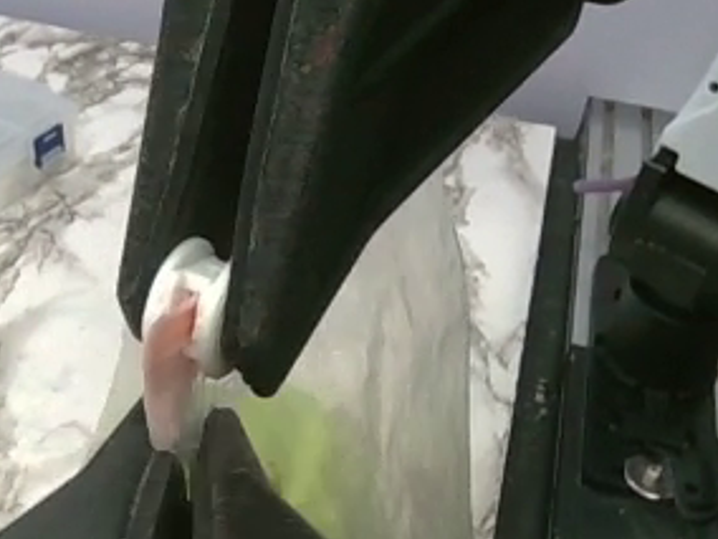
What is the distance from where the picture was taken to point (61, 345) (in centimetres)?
56.3

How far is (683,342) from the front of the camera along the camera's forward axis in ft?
1.836

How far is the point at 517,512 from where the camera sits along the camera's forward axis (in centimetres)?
52.2

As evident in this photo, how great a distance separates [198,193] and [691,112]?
42.6 centimetres

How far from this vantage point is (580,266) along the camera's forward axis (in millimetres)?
688

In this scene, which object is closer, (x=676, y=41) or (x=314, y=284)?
(x=314, y=284)

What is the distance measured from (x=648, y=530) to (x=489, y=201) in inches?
11.21

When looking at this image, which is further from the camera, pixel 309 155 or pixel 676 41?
pixel 676 41

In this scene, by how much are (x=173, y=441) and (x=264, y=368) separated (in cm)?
1.4

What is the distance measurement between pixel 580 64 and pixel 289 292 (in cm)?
76.0

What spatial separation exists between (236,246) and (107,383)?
1.491ft

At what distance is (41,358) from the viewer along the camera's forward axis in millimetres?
553

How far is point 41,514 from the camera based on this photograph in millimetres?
94

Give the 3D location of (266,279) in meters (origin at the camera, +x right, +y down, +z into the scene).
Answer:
(-0.011, 0.001, 0.113)

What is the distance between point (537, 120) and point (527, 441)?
380mm

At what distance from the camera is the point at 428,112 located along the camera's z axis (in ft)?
0.457

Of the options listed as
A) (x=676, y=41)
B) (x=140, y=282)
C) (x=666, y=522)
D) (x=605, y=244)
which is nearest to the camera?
(x=140, y=282)

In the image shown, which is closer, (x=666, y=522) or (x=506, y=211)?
(x=666, y=522)

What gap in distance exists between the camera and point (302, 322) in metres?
0.120

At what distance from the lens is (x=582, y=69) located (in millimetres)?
836

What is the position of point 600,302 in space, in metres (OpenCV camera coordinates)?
(0.147, 0.021, 0.634)

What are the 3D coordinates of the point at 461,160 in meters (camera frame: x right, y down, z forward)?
(0.075, -0.082, 0.771)

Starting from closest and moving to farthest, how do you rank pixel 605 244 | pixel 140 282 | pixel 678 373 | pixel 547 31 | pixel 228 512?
pixel 228 512 < pixel 140 282 < pixel 547 31 < pixel 678 373 < pixel 605 244
